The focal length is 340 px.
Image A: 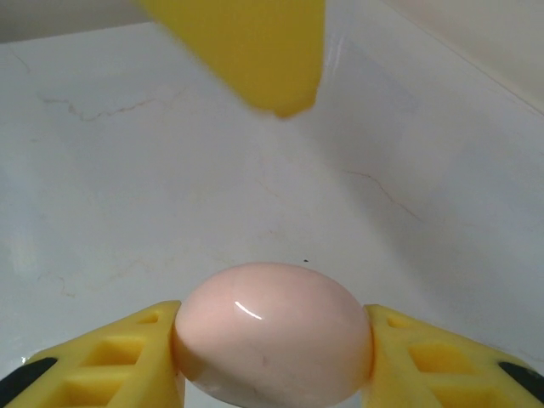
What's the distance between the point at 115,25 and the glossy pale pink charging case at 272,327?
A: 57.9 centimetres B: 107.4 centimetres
A
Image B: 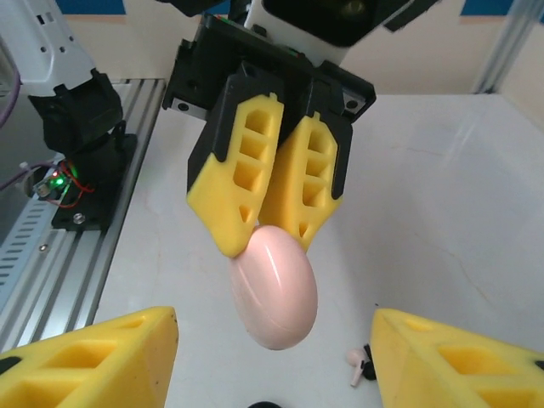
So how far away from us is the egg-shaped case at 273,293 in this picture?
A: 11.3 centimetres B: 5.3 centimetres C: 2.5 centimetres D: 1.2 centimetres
A
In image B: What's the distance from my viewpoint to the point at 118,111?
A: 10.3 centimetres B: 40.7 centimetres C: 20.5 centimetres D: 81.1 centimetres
B
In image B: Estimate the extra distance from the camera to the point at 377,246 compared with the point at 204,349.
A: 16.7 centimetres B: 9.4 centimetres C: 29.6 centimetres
B
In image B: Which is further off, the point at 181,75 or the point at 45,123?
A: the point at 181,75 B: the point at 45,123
B
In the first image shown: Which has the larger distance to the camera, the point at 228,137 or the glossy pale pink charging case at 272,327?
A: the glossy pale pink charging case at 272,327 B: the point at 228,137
B
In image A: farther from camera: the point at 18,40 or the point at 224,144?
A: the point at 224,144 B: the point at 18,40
B
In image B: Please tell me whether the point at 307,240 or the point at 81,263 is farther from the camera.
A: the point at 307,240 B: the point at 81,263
B
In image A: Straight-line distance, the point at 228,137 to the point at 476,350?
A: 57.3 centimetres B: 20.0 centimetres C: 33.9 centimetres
C
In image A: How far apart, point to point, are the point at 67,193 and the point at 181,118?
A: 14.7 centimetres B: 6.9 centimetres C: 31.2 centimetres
A
